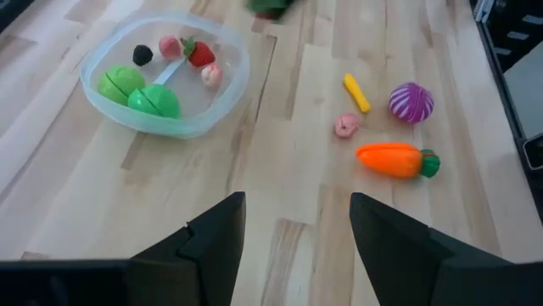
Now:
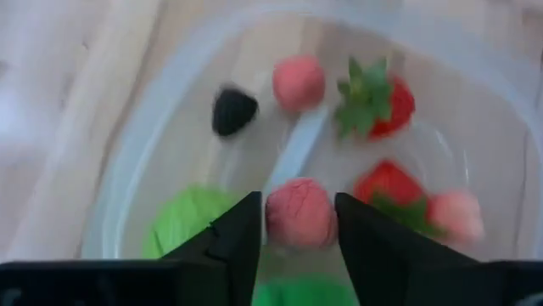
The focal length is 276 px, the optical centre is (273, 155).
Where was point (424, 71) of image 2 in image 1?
[224, 51]
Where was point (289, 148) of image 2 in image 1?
[164, 72]
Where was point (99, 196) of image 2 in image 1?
[74, 88]
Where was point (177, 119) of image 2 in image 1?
[116, 63]
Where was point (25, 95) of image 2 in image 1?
[42, 53]
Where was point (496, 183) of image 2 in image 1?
[250, 85]
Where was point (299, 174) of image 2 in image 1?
[165, 82]
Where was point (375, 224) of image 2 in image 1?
on the gripper
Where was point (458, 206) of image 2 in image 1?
[218, 75]
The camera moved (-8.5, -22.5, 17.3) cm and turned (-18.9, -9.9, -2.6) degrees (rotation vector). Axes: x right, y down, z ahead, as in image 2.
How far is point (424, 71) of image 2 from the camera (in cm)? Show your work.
Same point in image 1: (224, 51)
Lens distortion: small
Without the rotation = (224, 51) rotated by (18.9, 9.9, 2.6) degrees = (275, -72)
Disparity in x = 275 − 424 = -149 px
Pixels from centre = 275 − 273 = 2 px
Depth = (focal length × move right − pixels from centre × move ahead) ÷ disparity = (276 × (-8.5) − 2 × 17.3) ÷ (-149) = (-2346 − 34.6) ÷ (-149) = -2380.6 ÷ (-149) = 16.0 cm
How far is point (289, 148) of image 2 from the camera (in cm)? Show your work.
Same point in image 1: (164, 72)
Lens distortion: small
Without the rotation = (164, 72) rotated by (18.9, 9.9, 2.6) degrees = (209, -39)
Disparity in y = -39 − 148 = -187 px
Pixels from centre = -39 − 155 = -194 px
Depth = (focal length × move down − pixels from centre × move ahead) ÷ disparity = (276 × (-22.5) − (-194) × 17.3) ÷ (-187) = (-6210 − (-3356.2)) ÷ (-187) = -2853.8 ÷ (-187) = 15.3 cm
